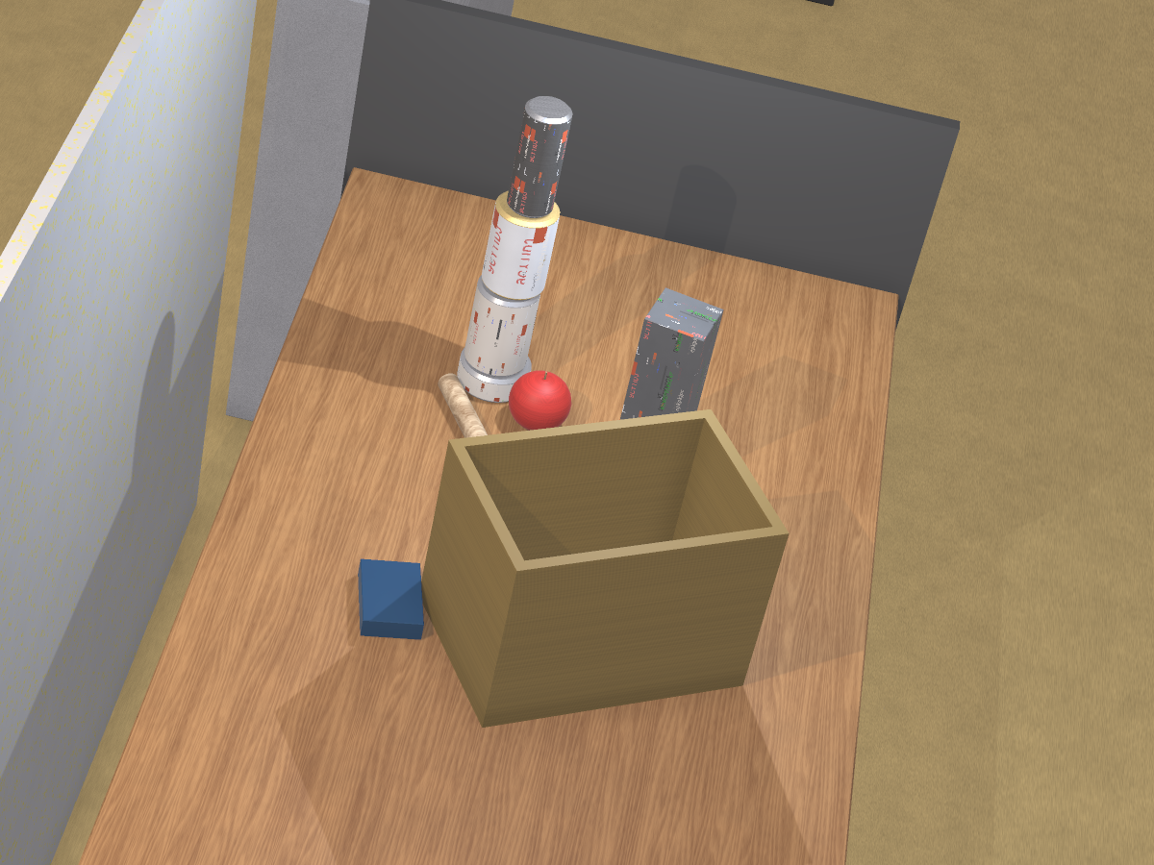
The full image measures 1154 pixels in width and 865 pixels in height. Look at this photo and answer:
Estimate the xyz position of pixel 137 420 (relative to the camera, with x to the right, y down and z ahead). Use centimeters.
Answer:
(-52.6, -1.4, 327.4)

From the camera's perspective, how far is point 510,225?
3.066 metres

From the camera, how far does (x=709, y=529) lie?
2922mm

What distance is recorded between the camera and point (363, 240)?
3.416 meters

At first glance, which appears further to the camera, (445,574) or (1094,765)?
(1094,765)

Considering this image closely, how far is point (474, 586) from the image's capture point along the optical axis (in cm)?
277.6

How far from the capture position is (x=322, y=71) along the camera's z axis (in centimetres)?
372.4

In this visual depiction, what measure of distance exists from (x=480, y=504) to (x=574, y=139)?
33.71 inches

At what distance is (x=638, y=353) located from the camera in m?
3.041

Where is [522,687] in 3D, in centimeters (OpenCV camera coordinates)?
(-5.5, 26.0, 278.2)

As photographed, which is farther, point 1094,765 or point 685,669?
point 1094,765

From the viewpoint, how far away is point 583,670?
2.800 meters

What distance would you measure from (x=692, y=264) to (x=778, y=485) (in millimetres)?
428

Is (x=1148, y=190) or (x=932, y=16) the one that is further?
(x=932, y=16)

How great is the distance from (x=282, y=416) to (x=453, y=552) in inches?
15.54

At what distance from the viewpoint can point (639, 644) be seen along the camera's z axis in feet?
9.208

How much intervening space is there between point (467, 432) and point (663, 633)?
1.439ft

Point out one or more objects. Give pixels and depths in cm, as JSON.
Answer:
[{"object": "box", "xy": [390, 599], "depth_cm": 288.9}]
